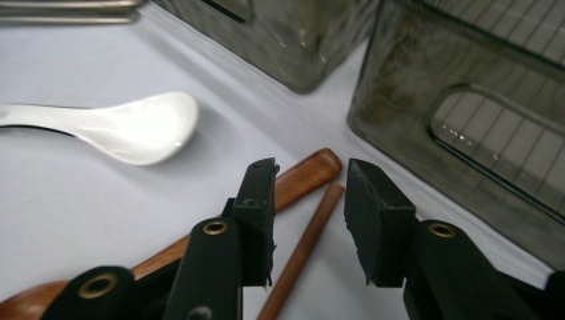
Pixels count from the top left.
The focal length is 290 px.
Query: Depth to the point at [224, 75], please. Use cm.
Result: 17.4 centimetres
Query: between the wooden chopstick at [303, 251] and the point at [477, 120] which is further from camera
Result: The point at [477, 120]
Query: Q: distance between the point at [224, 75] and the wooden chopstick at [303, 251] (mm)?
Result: 111 millimetres
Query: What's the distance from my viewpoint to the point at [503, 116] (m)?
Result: 0.150 metres
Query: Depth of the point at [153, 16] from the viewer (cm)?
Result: 20.2 centimetres
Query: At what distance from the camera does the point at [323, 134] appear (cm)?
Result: 15.4 centimetres
